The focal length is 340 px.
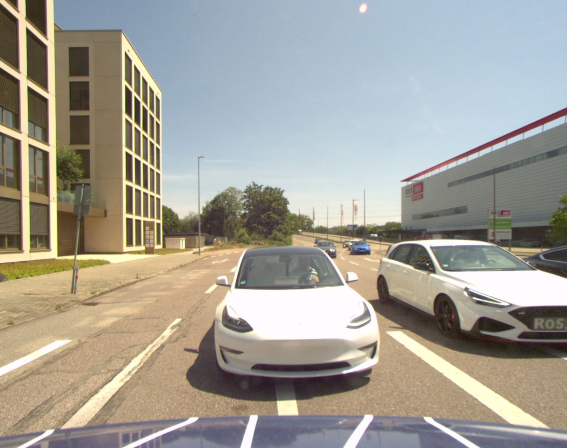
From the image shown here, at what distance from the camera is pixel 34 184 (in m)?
22.0

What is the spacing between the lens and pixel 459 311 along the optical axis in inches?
194

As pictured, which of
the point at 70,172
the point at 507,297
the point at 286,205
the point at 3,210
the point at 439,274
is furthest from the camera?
the point at 286,205

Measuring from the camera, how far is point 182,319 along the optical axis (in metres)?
7.30

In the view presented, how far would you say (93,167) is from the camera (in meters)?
33.9

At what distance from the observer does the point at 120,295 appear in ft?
36.2

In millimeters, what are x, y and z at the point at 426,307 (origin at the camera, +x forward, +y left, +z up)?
(5775, -2318, -1388)

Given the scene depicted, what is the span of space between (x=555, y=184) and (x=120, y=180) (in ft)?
307

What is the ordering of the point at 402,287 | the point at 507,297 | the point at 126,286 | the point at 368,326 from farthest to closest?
the point at 126,286
the point at 402,287
the point at 507,297
the point at 368,326

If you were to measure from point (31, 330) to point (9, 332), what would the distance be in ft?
1.32

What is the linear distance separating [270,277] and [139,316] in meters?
3.68

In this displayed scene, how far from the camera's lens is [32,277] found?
13990mm

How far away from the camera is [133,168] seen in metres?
36.9

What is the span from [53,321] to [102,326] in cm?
174

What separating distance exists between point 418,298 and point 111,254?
34.4m

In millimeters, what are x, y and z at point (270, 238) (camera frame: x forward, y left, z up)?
(73997, 3177, -3255)

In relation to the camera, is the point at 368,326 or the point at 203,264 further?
the point at 203,264

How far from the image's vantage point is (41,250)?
20671 millimetres

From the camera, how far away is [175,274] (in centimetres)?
1750

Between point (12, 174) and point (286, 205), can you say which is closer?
point (12, 174)

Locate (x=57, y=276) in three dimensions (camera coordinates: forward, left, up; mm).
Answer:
(14865, 10634, -2479)

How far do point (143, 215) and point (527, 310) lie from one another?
133ft

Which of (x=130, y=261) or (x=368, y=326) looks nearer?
(x=368, y=326)
